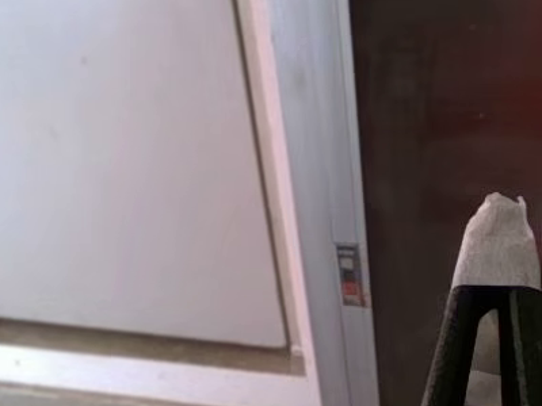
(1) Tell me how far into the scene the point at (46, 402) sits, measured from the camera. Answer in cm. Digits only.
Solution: 154.3
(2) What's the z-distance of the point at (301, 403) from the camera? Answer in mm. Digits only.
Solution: 1381
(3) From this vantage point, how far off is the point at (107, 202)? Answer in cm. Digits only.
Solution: 128.7
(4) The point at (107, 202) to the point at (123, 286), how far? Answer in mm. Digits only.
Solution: 159
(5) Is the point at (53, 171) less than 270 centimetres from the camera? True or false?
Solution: True
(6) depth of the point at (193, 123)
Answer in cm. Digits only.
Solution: 116.3
